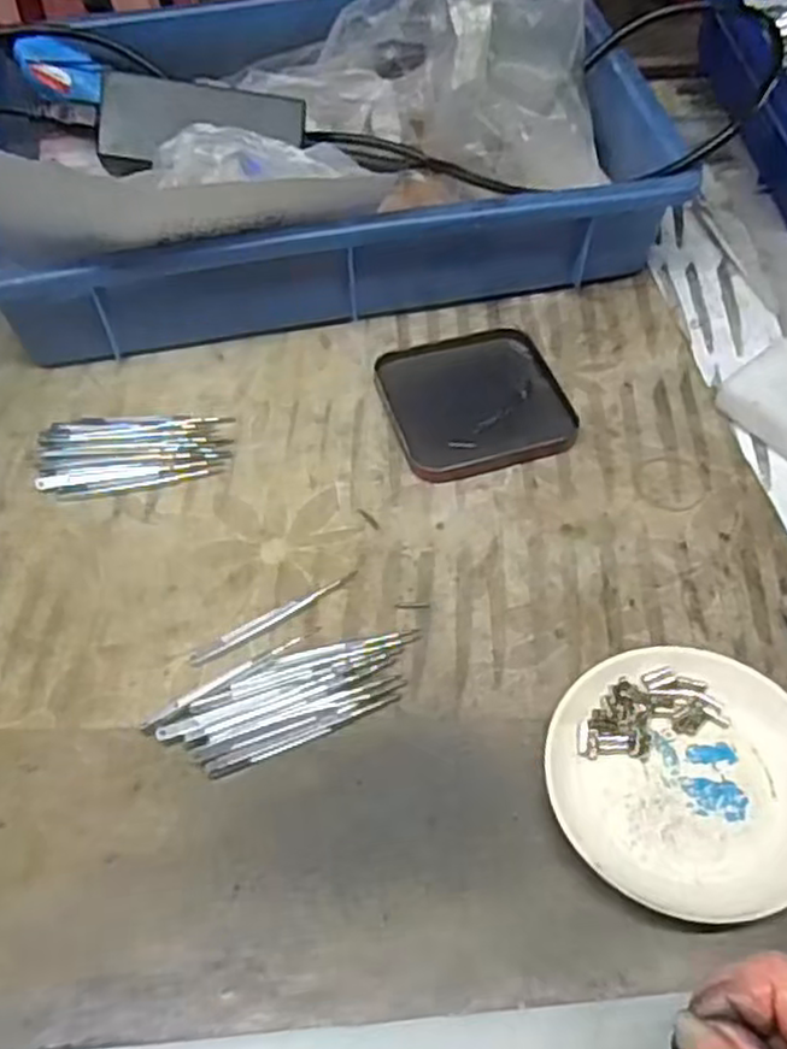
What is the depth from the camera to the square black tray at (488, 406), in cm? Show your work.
Edges: (391, 425), (558, 382)
Real size across the line of sight ≈ 10.5 cm
Size in the image = √((558 − 391)² + (425 − 382)²) = 172 px
Focal length ≈ 850 px
Depth = focal length × real size / size in the image = 850 × 10.5 / 172 = 51.9 cm
